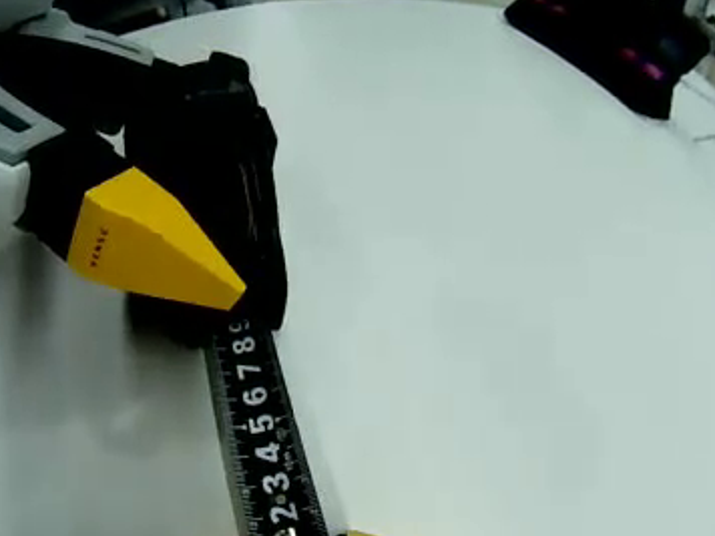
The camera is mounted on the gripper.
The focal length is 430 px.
is pixel (621, 360) more distant from the lens than pixel (171, 288)
Reply YES or NO.

YES

Figure out whether the numbered blade or pixel (308, 55) is nearer the camera. Write n/a for anything that's not in the picture.

the numbered blade

